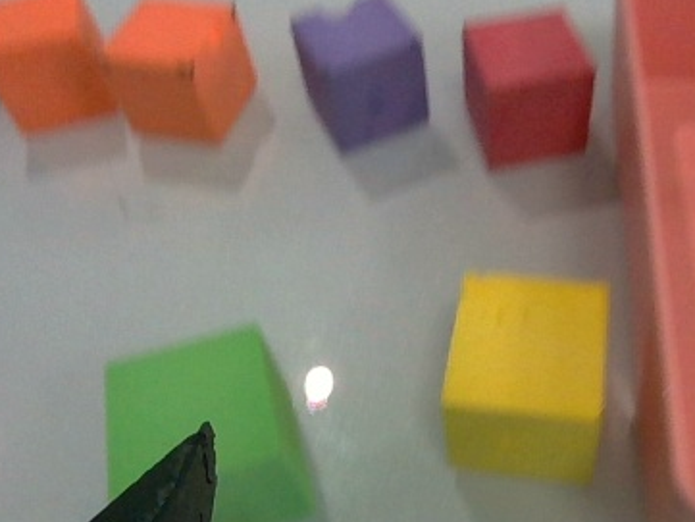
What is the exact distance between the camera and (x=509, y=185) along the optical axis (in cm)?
47.5

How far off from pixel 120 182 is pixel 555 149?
0.286 metres

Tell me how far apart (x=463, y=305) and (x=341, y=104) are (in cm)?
18.0

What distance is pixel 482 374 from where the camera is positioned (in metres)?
0.315

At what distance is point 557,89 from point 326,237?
16.4cm

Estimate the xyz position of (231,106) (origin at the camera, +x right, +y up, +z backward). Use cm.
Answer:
(-7.5, 10.3, -52.4)

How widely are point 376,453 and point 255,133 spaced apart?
10.24 inches

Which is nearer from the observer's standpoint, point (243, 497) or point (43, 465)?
point (243, 497)

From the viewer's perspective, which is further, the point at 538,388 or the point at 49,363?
the point at 49,363

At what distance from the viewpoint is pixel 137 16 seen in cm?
51.0

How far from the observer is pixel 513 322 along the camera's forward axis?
0.328 meters

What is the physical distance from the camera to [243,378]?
1.081ft

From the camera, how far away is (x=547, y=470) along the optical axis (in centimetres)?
33.2

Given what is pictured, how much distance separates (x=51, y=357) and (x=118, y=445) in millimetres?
150

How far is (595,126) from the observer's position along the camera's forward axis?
1.592ft

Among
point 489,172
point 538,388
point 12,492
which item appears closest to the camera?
point 538,388

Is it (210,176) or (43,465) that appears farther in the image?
(210,176)

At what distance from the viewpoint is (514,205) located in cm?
46.4

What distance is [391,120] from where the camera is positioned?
488 mm

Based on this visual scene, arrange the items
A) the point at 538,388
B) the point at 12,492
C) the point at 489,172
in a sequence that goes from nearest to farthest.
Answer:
the point at 538,388 → the point at 12,492 → the point at 489,172

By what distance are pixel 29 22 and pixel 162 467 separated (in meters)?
0.492

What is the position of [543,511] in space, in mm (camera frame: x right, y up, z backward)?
(88, -112, -334)

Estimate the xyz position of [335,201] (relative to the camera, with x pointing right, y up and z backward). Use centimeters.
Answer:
(-0.6, 3.8, -49.3)
